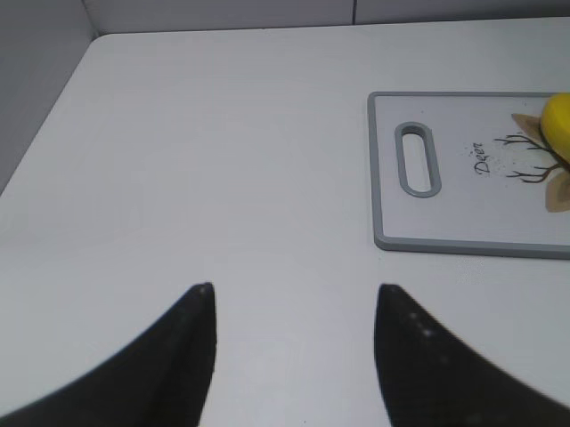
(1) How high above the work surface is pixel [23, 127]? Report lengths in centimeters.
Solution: 2.0
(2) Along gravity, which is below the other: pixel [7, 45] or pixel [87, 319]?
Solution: pixel [87, 319]
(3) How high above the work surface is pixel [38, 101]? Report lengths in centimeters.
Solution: 2.2
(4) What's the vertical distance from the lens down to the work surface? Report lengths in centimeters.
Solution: 34.6
